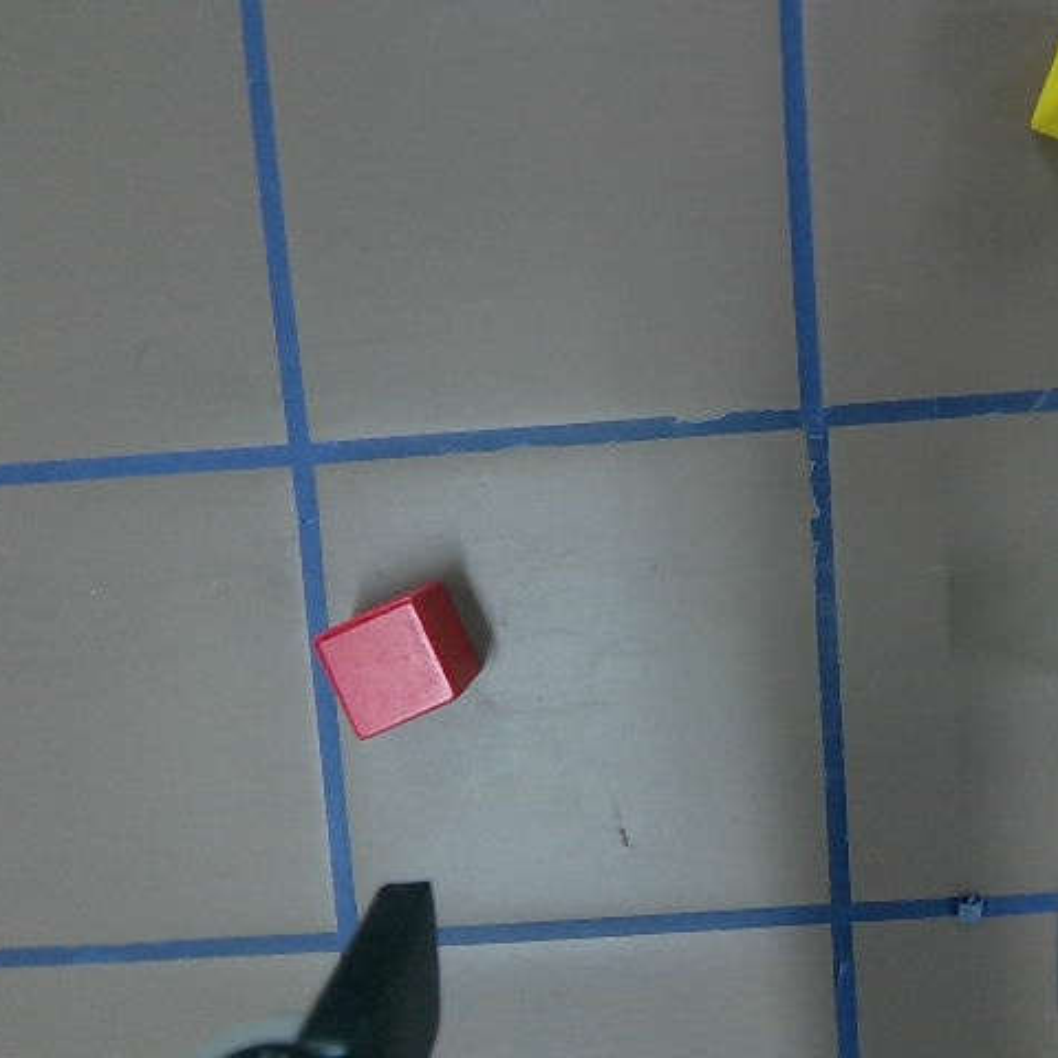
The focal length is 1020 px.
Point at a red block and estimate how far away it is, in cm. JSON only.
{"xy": [402, 660], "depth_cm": 43.7}
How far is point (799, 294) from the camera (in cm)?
46.5
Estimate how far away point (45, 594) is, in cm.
48.8
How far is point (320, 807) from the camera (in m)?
0.497
